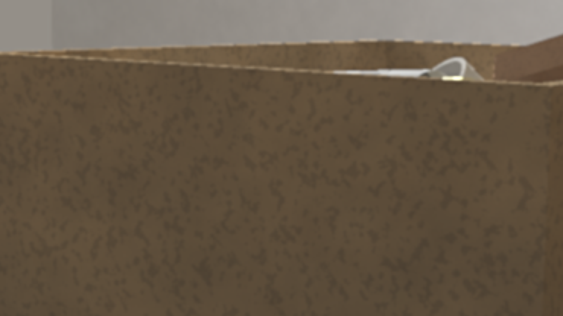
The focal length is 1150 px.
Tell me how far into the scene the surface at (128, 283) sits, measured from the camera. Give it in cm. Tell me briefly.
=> Close to 53.2 cm.
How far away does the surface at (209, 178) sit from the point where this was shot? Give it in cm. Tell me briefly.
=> I'd estimate 49.8 cm.
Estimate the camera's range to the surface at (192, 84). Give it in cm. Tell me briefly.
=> It's roughly 49.8 cm from the lens.
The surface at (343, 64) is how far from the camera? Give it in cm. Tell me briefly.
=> The camera is 83.9 cm from the surface at (343, 64).
